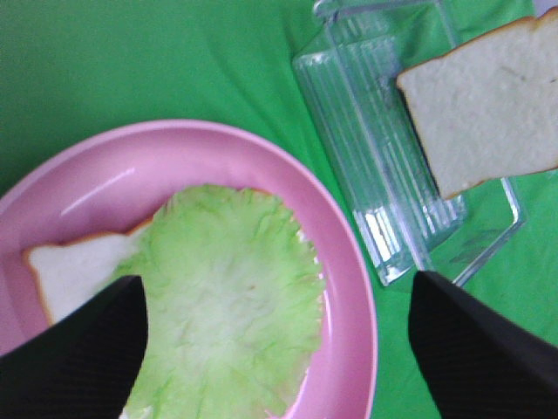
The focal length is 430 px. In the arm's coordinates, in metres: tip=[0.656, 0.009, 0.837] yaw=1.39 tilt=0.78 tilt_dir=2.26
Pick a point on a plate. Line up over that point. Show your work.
Plate: at (105, 183)
Spot straight below the gripper: (171, 293)
Gap right in the picture ≈ -0.028 m
Gap up in the picture ≈ 0.048 m
Picture right, in the arm's axes = (cos(yaw), sin(yaw)) = (cos(1.39), sin(1.39)) = (0.180, 0.984)
Picture up, in the arm's axes = (-sin(yaw), cos(yaw)) = (-0.984, 0.180)
Move = gap right · picture right + gap up · picture up = -0.028 · (0.180, 0.984) + 0.048 · (-0.984, 0.180) = (-0.052, -0.019) m
Goal = tip + move = (0.656, 0.009) + (-0.052, -0.019) = (0.604, -0.010) m
Distance to move = √((-0.052)² + (-0.019)²) = 0.055 m
Already lined up (within 0.02 m)? 0.055 ≥ 0.02, so no
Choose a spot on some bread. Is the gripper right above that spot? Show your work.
Bread: at (483, 99)
Spot straight below the gripper: (171, 293)
Gap right in the picture ≈ 0.215 m
Gap up in the picture ≈ 0.136 m
Picture right, in the arm's axes = (cos(yaw), sin(yaw)) = (cos(1.39), sin(1.39)) = (0.180, 0.984)
Picture up, in the arm's axes = (-sin(yaw), cos(yaw)) = (-0.984, 0.180)
Move = gap right · picture right + gap up · picture up = 0.215 · (0.180, 0.984) + 0.136 · (-0.984, 0.180) = (-0.095, 0.236) m
Goal = tip + move = (0.656, 0.009) + (-0.095, 0.236) = (0.561, 0.245) m
Distance to move = √((-0.095)² + 0.236²) = 0.254 m
Lined up (within 0.02 m)? 0.254 ≥ 0.02, so no
